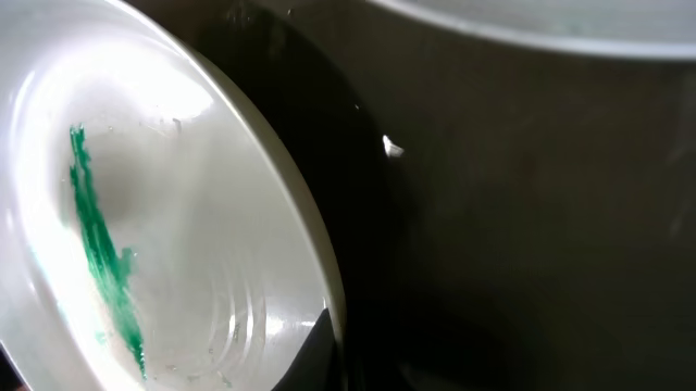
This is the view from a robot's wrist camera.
distance camera to the surface at 111,262	13.6 cm
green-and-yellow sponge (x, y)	not visible
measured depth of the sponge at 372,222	not visible
streaked plate position in the image	164,218
the surface at 471,138 depth value	7.2 cm
